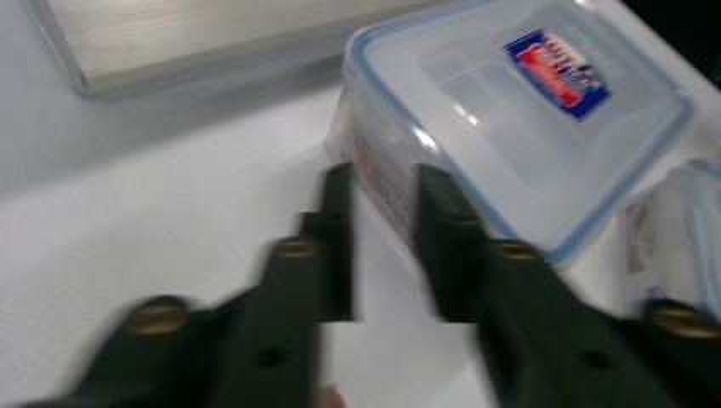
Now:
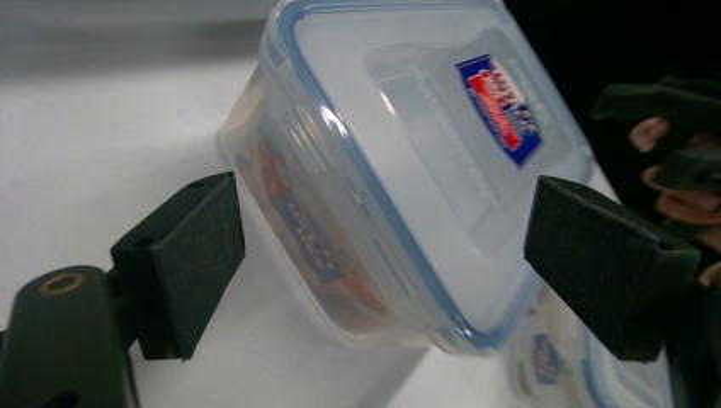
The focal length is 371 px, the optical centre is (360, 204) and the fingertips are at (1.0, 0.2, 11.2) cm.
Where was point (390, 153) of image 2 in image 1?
[445, 126]
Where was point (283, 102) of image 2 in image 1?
[361, 102]
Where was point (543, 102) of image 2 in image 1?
[613, 58]
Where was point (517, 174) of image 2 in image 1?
[578, 126]
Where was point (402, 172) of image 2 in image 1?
[457, 138]
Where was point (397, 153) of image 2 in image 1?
[450, 124]
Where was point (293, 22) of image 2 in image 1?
[361, 48]
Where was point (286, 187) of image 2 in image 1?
[376, 167]
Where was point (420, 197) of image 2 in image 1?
[476, 155]
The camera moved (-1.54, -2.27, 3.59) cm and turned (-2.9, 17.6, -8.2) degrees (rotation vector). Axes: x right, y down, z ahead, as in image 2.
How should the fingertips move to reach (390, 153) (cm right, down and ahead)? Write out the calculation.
Match in image 1: (445, 126)
Lens distortion: small
With the camera's turn undone = (445, 126) rotated by (2.9, -17.6, 8.2) degrees = (342, 113)
Parallax in x = 342 - 390 = -48 px
Pixels from centre = 342 - 360 = -18 px
Depth = (focal length · move right - pixels from centre · move ahead) / parallax = (371 · (-1.54) - (-18) · 3.59) / (-48) = (-571.34 - (-64.62)) / (-48) = -506.72 / (-48) = 10.6 cm
Right of the camera = (x - centre x) · depth / focal length = (390 - 360) · 10.6 / 371 = 0.9 cm
Down from the camera = (y - centre y) · depth / focal length = (153 - 204) · 10.6 / 371 = -1.5 cm
Offset = (right, down, depth) - fingertips = (0.9, -1.5, 10.6) - (1.0, 0.2, 11.2) = (-0.1, -1.7, -0.6) cm
Would closing now pinch that exact spot? maybe
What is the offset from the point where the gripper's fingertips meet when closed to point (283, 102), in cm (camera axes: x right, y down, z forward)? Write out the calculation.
Match in image 1: (361, 102)
Lens distortion: small
With the camera's turn undone = (361, 102) rotated by (2.9, -17.6, 8.2) degrees = (260, 69)
Parallax in y = 69 - 102 = -33 px
Pixels from centre = 69 - 204 = -135 px
Depth = (focal length · move down - pixels from centre · move ahead) / parallax = (371 · (-2.27) - (-135) · 3.59) / (-33) = (-842.17 - (-484.65)) / (-33) = -357.52 / (-33) = 10.8 cm
Right of the camera = (x - centre x) · depth / focal length = (283 - 360) · 10.8 / 371 = -2.2 cm
Down from the camera = (y - centre y) · depth / focal length = (102 - 204) · 10.8 / 371 = -3.0 cm
Offset = (right, down, depth) - fingertips = (-2.2, -3.0, 10.8) - (1.0, 0.2, 11.2) = (-3.2, -3.2, -0.4) cm
Would closing now pinch that exact spot? no
